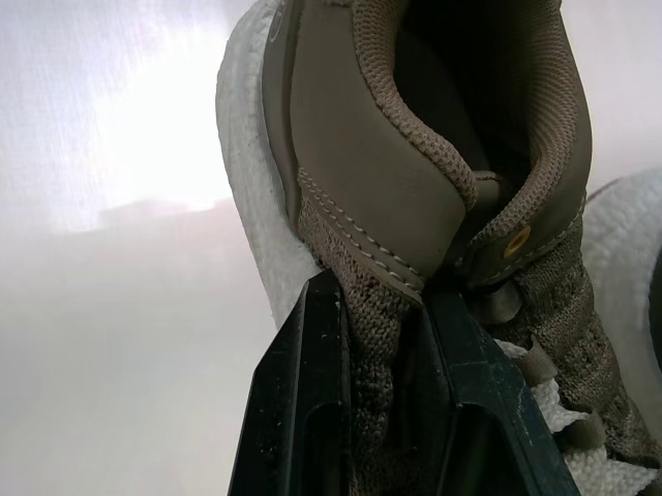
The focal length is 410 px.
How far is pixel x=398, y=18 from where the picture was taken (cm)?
approx. 8.0cm

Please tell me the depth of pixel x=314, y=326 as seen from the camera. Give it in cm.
approx. 6.9cm

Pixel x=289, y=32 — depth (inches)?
approx. 3.3in

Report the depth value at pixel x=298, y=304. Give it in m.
approx. 0.077m

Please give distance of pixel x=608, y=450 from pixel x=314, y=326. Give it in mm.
approx. 81mm

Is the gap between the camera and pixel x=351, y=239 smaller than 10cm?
yes

